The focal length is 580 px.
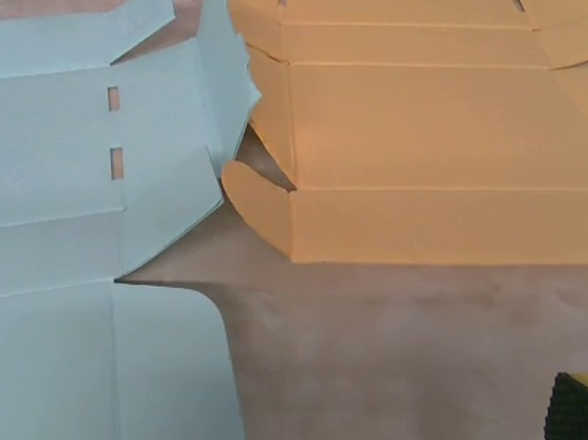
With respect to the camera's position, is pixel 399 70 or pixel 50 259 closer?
pixel 50 259

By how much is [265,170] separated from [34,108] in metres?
0.118

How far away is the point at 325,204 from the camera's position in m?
0.236

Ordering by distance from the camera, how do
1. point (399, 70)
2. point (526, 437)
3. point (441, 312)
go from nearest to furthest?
point (526, 437), point (441, 312), point (399, 70)

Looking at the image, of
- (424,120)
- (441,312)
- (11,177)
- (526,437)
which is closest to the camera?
(526,437)

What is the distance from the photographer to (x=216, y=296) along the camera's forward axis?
0.210 metres

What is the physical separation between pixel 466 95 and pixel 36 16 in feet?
0.798

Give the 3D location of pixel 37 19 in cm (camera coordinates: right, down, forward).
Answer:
(-14.6, -11.4, 31.7)

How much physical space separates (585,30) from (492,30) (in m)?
0.050

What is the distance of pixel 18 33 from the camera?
1.011 ft

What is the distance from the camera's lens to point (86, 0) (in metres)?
0.336

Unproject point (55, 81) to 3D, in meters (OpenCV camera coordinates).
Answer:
(-0.121, -0.070, 0.284)

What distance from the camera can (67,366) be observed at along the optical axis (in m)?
0.189

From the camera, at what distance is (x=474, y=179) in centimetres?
24.3

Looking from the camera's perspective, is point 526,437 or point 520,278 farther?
point 520,278

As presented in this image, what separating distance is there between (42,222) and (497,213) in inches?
7.11

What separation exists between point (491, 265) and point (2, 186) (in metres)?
0.200

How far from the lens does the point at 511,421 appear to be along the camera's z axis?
0.187m

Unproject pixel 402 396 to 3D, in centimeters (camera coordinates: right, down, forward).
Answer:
(3.4, 5.6, 19.0)

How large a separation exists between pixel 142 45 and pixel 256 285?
0.167 metres

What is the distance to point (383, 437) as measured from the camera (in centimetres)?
18.2

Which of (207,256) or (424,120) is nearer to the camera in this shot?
(207,256)

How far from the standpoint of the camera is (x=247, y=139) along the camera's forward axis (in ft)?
0.865
